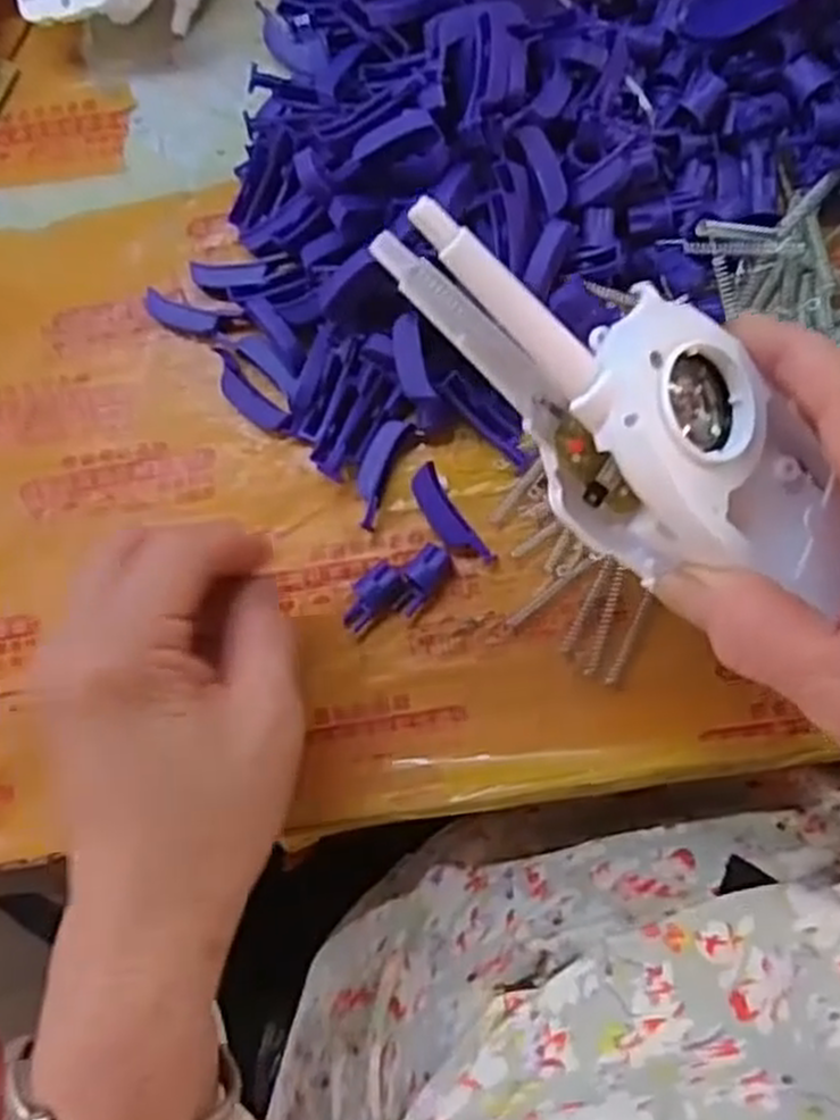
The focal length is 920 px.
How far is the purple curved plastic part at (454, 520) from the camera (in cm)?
33.8
